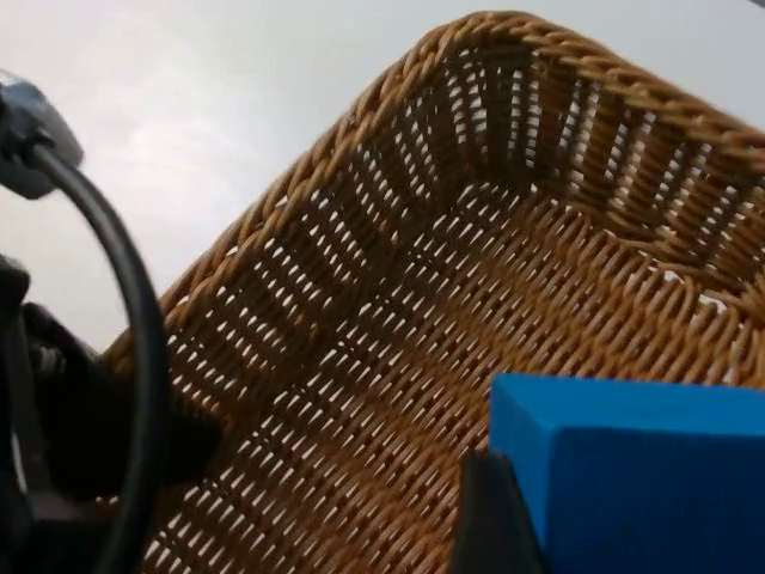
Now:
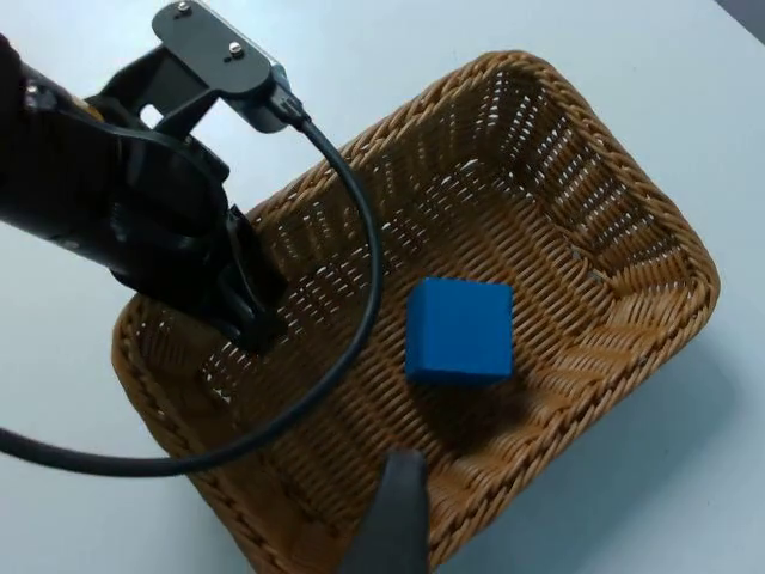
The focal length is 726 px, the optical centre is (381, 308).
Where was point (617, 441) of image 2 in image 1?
hidden
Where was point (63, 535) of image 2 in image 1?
out of view
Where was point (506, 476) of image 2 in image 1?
hidden
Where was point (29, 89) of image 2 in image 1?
moved
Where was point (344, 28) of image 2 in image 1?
[295, 64]
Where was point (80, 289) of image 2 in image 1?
hidden
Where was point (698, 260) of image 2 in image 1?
out of view
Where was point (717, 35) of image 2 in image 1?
out of view
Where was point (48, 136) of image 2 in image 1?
moved
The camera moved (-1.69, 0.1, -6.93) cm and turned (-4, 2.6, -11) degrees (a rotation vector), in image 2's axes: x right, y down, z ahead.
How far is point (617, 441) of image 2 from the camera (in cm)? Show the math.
In image 1: hidden, so can't triangulate
Depth by eye ~ 44.6 cm
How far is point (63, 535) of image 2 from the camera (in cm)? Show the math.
In image 1: out of view, so can't triangulate
Depth by eye ~ 41.8 cm
